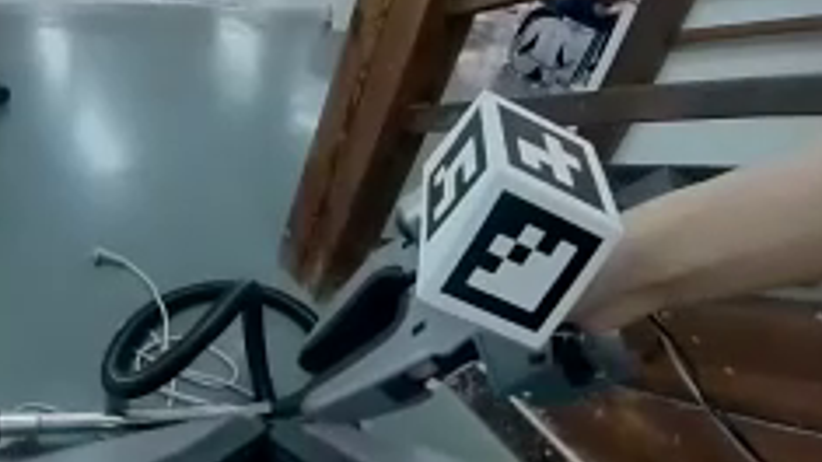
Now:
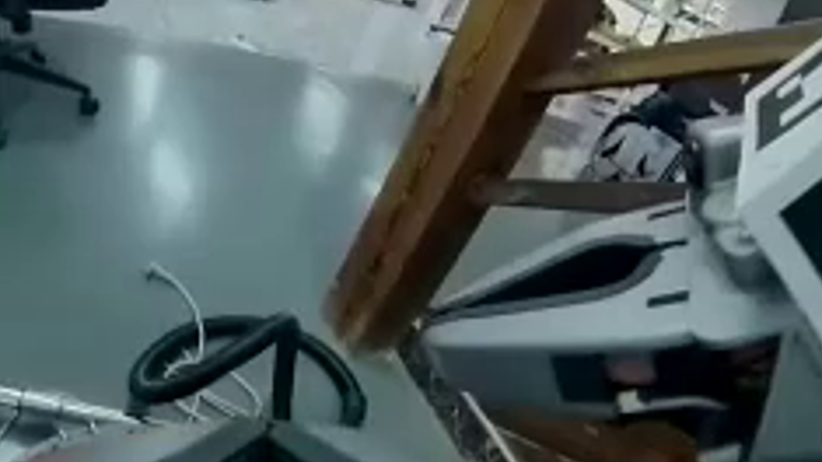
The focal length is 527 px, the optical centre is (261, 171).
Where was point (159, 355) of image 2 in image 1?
[125, 342]
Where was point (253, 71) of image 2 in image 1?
[161, 23]
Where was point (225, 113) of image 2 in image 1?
[141, 72]
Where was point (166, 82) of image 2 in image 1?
[74, 51]
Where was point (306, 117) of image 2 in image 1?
[222, 61]
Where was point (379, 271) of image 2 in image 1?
[327, 212]
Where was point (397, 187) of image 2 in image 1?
[333, 126]
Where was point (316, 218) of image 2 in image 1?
[253, 165]
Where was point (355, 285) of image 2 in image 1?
[306, 230]
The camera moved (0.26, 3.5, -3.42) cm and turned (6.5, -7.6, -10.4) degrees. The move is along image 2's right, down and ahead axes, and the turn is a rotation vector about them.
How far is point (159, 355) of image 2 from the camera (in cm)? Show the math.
In image 1: (125, 342)
Lens distortion: small
Without the rotation = (125, 342) rotated by (-6.5, 7.6, 10.4) degrees = (159, 383)
Shift in y = 383 - 355 = 28 px
Pixels from centre = 383 - 171 = 212 px
Depth = (focal length · move down - pixels from centre · move ahead) / shift = (527 · 3.5 - 212 · (-3.42)) / 28 = (1844.5 - (-725.04)) / 28 = 2569.54 / 28 = 91.8 cm
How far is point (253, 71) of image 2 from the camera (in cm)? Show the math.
In image 1: (161, 23)
Lens distortion: small
Without the rotation = (161, 23) rotated by (-6.5, 7.6, 10.4) degrees = (255, 78)
Shift in y = 78 - 71 = 7 px, too small to triangulate
Depth by eye ≈ 261.5 cm
